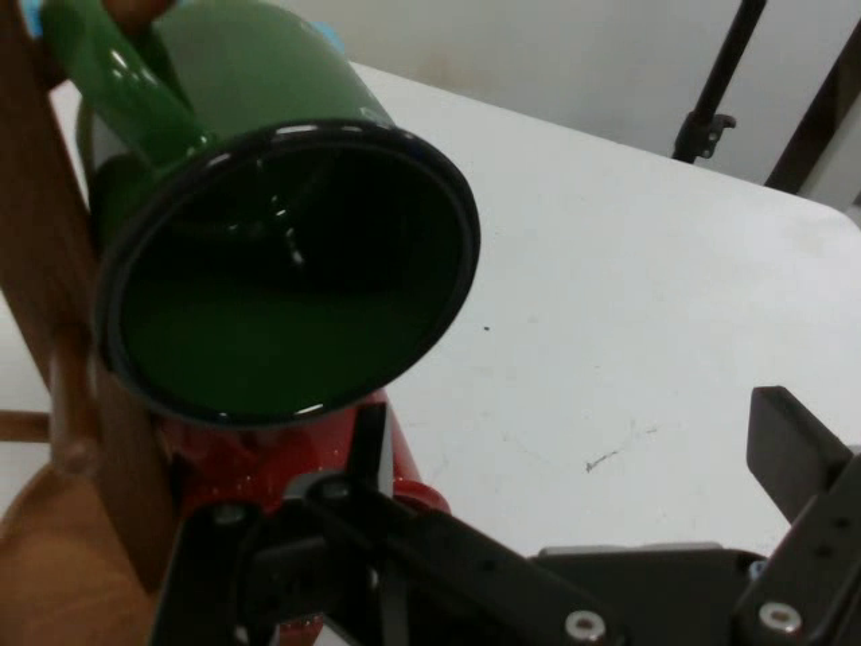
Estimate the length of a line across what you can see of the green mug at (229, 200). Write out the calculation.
Physical span ~ 8.1 cm
Edge pixels: (93, 224), (451, 163)
Apparent span = sqrt((451 - 93)**2 + (224 - 163)**2) = 363 px
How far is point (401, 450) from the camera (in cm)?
30.6
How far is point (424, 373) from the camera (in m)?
0.447
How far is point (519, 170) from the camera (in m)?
0.558
